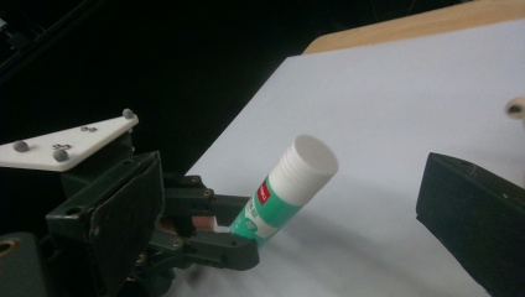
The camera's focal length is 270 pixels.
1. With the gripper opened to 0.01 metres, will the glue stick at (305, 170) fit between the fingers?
no
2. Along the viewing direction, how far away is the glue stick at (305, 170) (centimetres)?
11.9 centimetres from the camera.
